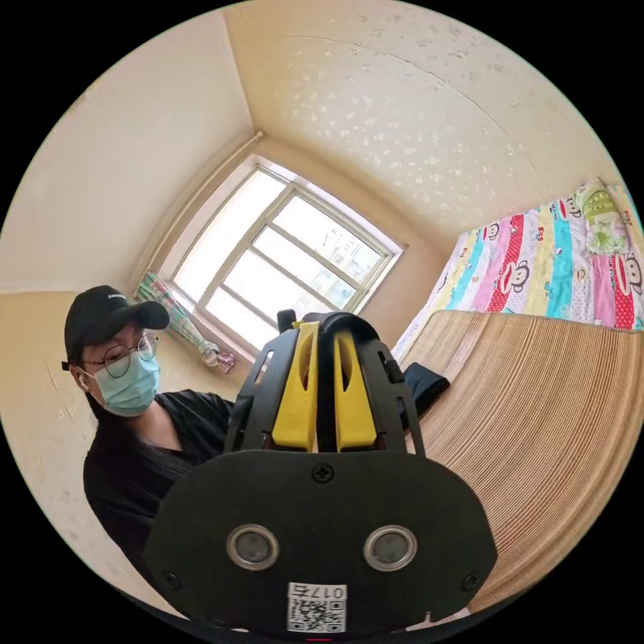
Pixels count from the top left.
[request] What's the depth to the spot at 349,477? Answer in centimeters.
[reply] Somewhere near 4.3 cm.
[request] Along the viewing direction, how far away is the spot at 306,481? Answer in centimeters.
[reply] The camera is 4.2 cm from the spot at 306,481.
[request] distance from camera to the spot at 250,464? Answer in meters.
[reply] The depth is 0.045 m.
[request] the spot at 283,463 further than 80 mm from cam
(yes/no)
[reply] No.
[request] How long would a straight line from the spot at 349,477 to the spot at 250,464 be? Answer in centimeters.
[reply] About 2.9 cm.
